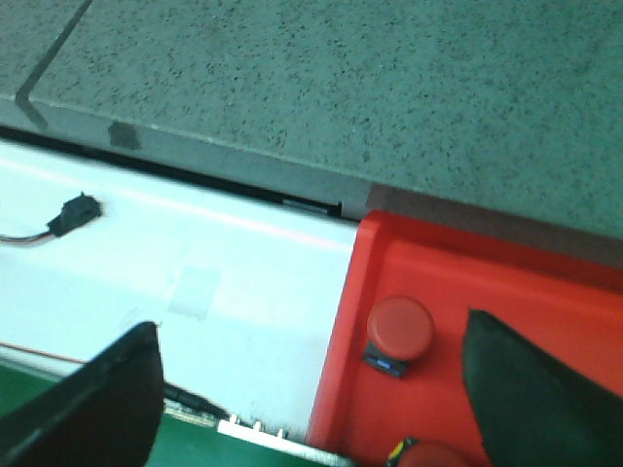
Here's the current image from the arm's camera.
line length the red button located at <401, 326> to the black connector located at <81, 209> ... 273 mm.
the red button located at <401, 326> est. width ... 38 mm.
the black connector located at <81, 209> grip opening ... 22 mm.
closest between the red button located at <401, 326> and the red tray located at <561, 301> ... The red button.
the black connector located at <81, 209> z distance from camera ... 392 mm.
